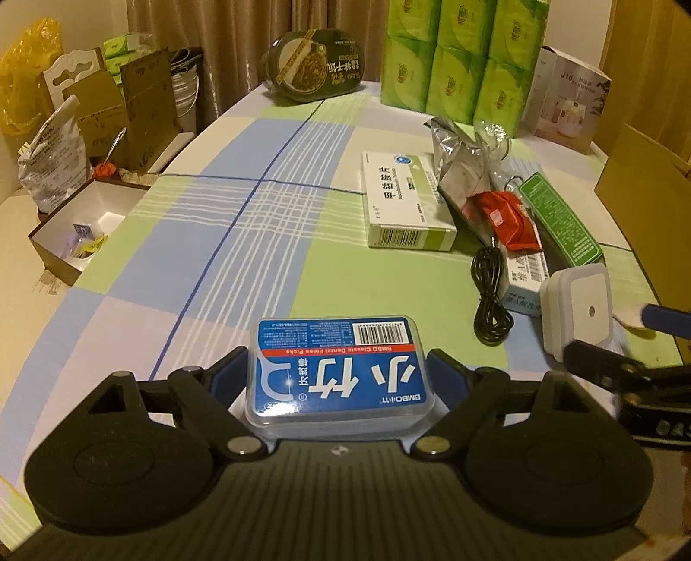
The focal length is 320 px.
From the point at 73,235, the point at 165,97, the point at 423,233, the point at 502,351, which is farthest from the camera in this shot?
the point at 165,97

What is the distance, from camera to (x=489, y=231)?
244 mm

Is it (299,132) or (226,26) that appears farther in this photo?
(226,26)

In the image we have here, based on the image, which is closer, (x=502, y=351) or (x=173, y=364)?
(x=173, y=364)

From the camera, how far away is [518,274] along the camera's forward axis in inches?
8.18

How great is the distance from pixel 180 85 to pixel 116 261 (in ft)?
4.038

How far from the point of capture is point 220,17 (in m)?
1.048

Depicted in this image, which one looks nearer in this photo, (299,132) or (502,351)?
(502,351)

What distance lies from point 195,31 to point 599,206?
5.526ft

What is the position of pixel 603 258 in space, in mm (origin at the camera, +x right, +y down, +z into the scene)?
(212, -15, 196)

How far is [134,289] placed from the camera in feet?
0.684

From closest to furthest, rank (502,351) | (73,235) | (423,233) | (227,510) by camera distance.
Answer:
(227,510) → (502,351) → (423,233) → (73,235)

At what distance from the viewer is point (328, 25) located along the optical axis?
1.071 metres

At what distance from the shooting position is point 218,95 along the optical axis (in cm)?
130.0

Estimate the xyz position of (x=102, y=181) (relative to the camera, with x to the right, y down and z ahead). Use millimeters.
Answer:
(-586, -234, 612)

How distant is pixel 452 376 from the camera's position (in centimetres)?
11.2

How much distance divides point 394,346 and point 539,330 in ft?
0.451

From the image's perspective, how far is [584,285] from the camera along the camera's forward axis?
171 millimetres

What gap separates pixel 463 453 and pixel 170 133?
1368mm

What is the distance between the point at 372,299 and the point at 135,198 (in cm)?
64.5

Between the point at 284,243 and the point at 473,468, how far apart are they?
0.224 metres

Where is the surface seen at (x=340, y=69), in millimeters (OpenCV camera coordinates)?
(0, -366, 487)

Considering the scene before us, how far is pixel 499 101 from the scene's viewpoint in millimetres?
427
